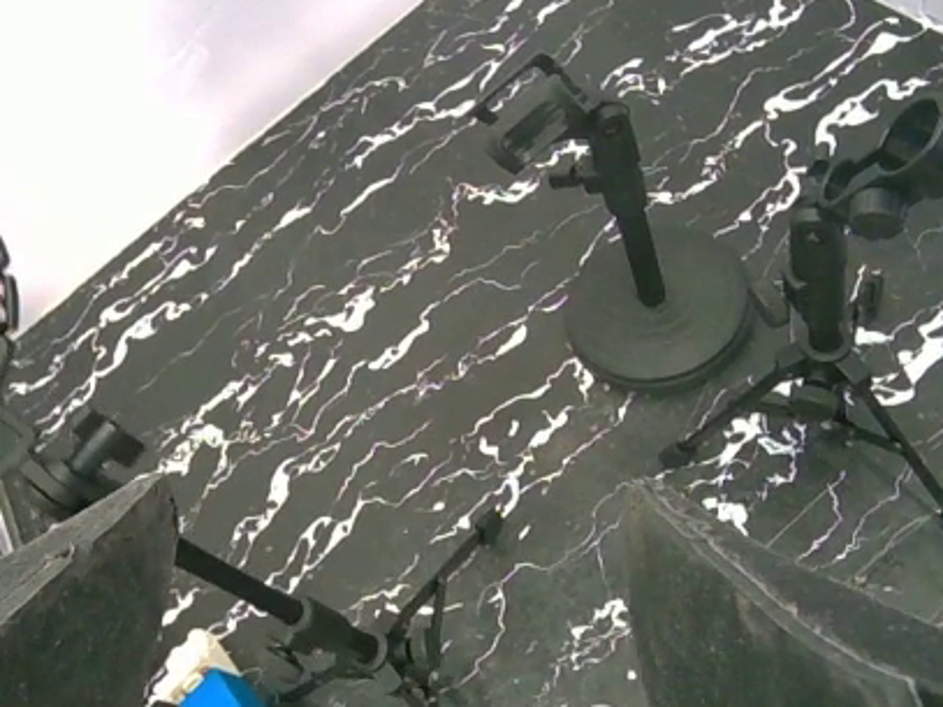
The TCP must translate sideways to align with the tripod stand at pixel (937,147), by 16.6 cm right.
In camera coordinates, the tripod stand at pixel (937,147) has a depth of 27.9 cm.
